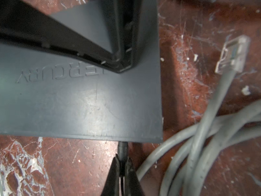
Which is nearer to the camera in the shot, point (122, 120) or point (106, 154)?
point (122, 120)

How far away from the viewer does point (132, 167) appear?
7.9 centimetres

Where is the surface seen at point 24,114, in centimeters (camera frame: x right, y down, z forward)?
(-10.1, 1.4, 9.5)

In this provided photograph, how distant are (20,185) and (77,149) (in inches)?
3.96

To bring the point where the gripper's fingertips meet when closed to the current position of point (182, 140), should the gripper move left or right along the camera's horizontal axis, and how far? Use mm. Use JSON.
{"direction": "right", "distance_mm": 50}

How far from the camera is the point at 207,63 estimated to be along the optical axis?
9.5cm

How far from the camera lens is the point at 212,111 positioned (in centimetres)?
8.1

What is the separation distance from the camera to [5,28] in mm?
32

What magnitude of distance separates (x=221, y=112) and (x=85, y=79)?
4.37 inches

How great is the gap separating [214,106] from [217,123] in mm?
15

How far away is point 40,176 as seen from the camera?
0.123 metres

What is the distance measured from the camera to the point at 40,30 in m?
0.041

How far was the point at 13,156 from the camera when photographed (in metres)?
0.131

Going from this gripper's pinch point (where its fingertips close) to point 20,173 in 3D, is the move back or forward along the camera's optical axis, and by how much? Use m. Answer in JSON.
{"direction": "forward", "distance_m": 0.035}

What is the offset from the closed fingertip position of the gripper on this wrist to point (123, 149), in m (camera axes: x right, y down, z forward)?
(0.004, -0.014, -0.009)

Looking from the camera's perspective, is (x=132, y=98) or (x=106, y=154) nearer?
(x=132, y=98)

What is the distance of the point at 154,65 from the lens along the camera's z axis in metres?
0.077

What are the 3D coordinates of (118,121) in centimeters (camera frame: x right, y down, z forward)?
(-0.9, 1.6, 7.9)

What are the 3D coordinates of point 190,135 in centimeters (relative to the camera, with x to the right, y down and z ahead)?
(4.5, 2.7, 9.0)

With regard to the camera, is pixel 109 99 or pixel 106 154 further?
pixel 106 154

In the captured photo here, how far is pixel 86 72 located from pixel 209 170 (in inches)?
4.90

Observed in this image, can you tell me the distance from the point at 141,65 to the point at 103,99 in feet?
0.120

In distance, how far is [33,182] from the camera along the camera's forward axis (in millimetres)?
125

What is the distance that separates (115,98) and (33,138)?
0.415 ft

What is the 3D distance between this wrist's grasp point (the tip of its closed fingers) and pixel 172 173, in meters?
0.045
